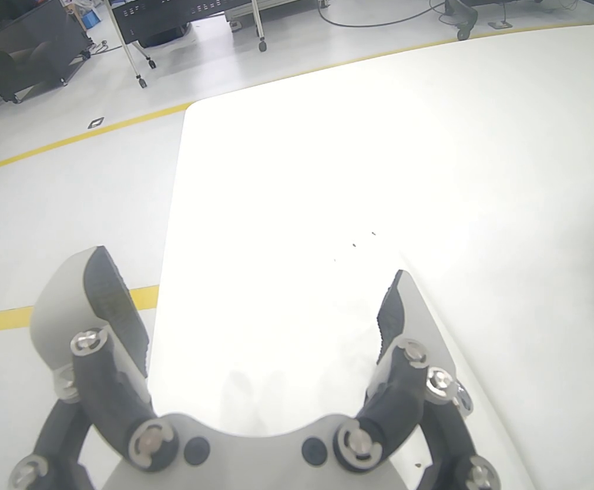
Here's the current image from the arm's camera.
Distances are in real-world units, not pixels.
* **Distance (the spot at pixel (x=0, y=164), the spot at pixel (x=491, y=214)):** 324.2 cm
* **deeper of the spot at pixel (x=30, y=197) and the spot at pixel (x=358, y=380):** the spot at pixel (x=30, y=197)
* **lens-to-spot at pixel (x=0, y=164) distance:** 198.7 cm
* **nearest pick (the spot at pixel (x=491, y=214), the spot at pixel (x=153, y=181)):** the spot at pixel (x=491, y=214)
